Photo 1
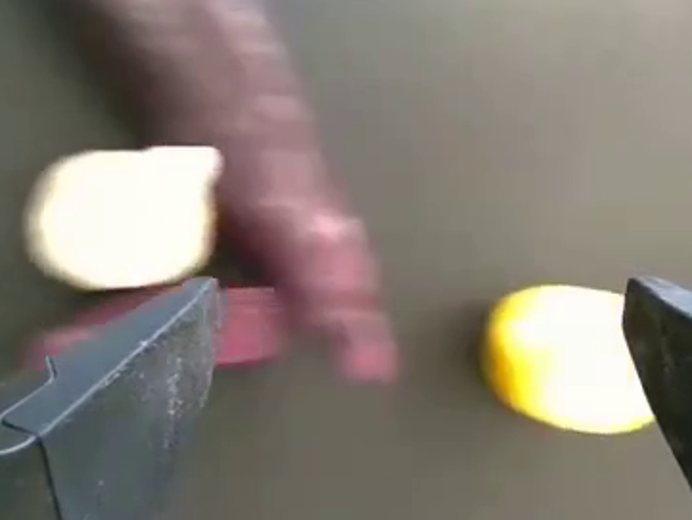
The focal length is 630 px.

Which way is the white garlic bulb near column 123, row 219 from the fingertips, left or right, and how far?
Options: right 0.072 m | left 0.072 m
left 0.072 m
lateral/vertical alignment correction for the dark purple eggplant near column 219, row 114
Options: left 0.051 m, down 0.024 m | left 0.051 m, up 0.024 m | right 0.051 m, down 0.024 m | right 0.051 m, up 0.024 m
left 0.051 m, up 0.024 m
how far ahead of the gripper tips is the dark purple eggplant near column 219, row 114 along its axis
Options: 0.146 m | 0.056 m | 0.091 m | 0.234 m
0.056 m
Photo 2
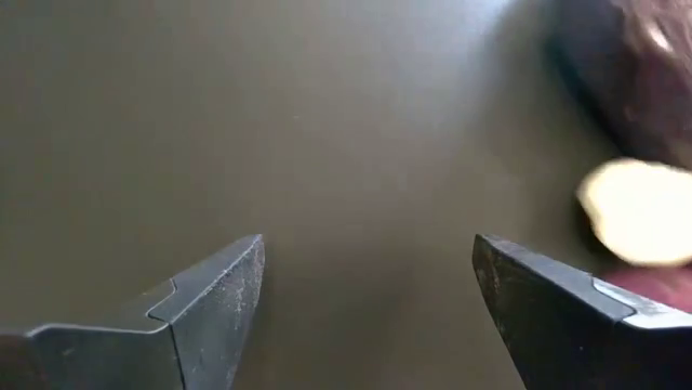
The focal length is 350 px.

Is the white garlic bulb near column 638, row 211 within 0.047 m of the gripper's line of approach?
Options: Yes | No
No
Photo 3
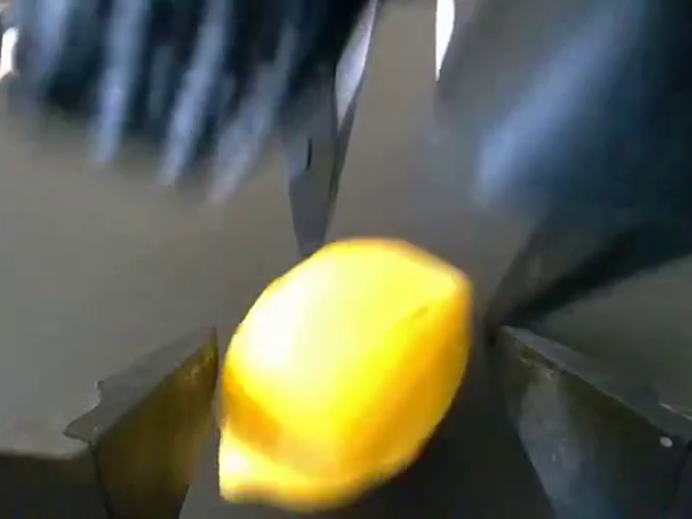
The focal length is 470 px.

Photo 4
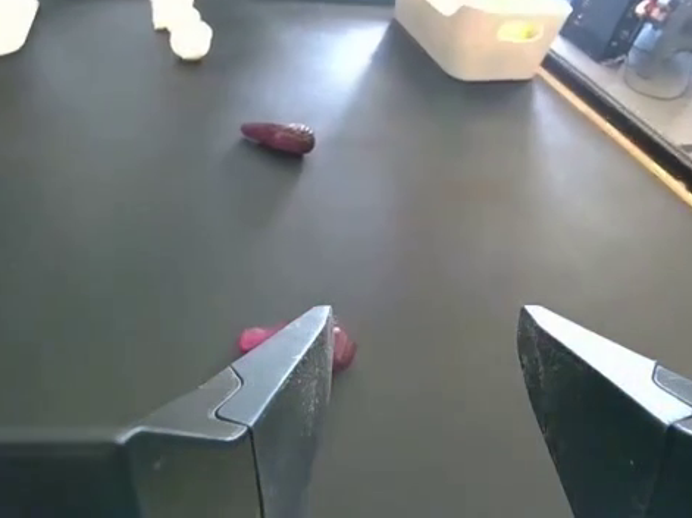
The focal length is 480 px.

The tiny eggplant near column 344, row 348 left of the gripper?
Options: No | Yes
Yes
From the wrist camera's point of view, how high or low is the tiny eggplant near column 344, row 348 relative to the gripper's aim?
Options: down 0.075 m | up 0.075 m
down 0.075 m
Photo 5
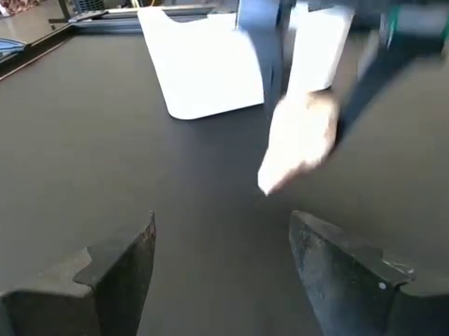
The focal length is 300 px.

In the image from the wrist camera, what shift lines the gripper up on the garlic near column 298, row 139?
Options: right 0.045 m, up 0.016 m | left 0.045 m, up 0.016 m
right 0.045 m, up 0.016 m
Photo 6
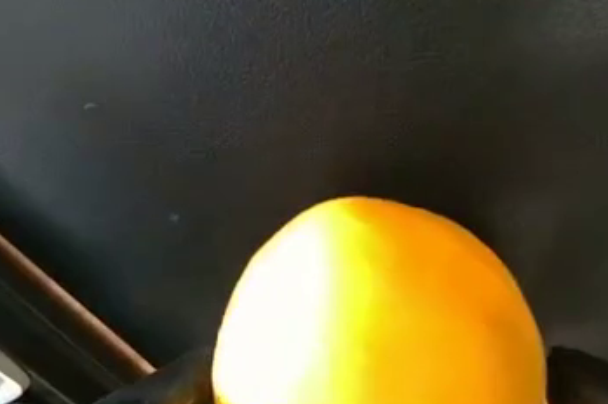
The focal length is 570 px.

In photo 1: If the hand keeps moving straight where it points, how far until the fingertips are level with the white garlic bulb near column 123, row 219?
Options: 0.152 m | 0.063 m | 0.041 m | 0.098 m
0.041 m
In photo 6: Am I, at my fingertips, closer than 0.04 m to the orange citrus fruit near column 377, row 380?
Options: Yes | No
Yes
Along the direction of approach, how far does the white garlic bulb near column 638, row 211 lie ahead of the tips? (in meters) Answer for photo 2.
0.007 m.
